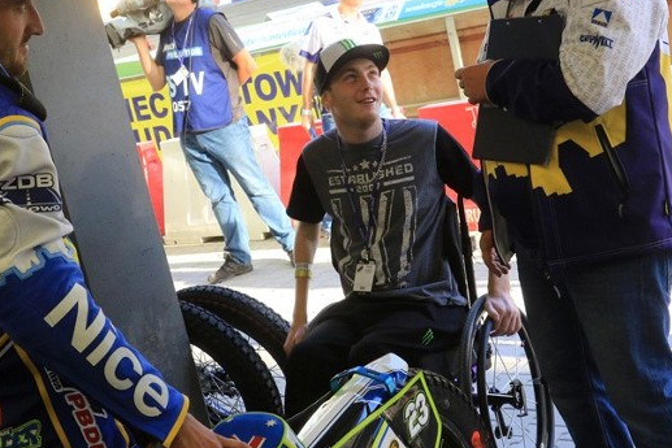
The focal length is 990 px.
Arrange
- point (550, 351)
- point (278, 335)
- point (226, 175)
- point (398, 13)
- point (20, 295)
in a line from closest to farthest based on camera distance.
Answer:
point (20, 295), point (550, 351), point (278, 335), point (226, 175), point (398, 13)

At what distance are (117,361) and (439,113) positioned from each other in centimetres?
594

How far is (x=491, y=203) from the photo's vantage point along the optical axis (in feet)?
9.58

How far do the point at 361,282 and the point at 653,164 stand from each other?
45.7 inches

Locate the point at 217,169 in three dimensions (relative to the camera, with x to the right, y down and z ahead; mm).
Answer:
(-880, -406, 7358)

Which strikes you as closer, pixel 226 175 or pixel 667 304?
pixel 667 304

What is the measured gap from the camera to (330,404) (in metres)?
2.38

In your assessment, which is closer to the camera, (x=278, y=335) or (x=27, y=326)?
(x=27, y=326)

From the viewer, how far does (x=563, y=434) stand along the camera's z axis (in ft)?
13.4

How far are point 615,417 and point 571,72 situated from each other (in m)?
1.23

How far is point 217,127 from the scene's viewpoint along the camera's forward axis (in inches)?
280

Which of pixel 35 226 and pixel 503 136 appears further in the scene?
pixel 503 136

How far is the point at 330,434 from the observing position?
2.26 metres

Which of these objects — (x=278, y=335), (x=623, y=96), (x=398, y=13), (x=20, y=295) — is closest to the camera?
(x=20, y=295)

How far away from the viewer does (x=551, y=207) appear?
2629mm

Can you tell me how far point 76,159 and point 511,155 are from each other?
137 centimetres

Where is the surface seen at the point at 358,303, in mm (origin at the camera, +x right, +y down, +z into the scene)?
(75, 271, 3398)

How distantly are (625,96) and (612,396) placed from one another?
837mm

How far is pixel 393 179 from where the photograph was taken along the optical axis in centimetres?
336

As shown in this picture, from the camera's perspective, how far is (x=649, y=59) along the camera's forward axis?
2.51 m

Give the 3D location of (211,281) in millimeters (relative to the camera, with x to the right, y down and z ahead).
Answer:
(-950, 435, 7542)

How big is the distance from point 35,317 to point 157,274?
1.59m

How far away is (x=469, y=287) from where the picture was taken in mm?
3503
